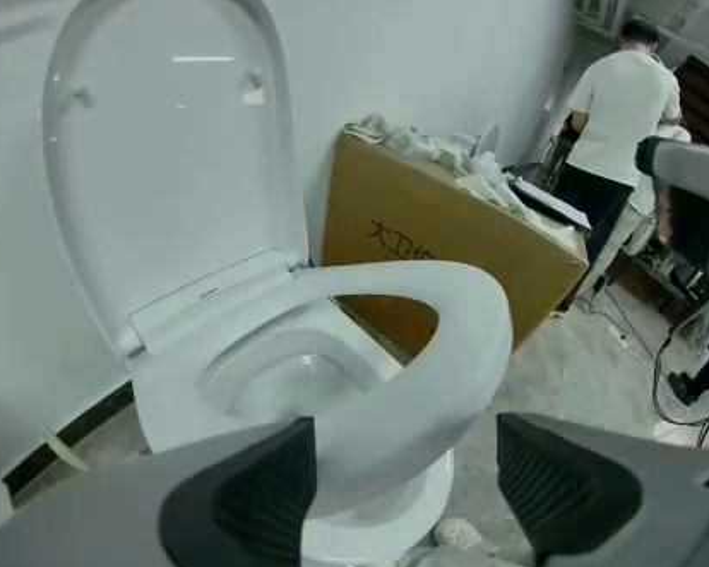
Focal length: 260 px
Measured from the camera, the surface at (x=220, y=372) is 394 millimeters away.
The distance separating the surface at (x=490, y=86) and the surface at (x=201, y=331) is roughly 1933 millimeters.
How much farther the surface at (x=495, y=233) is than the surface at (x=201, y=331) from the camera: 150 millimeters.
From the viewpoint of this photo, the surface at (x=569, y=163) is 891 millimeters away.
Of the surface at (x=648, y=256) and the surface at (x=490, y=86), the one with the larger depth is the surface at (x=648, y=256).
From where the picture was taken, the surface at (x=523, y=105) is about 1940 millimeters away.
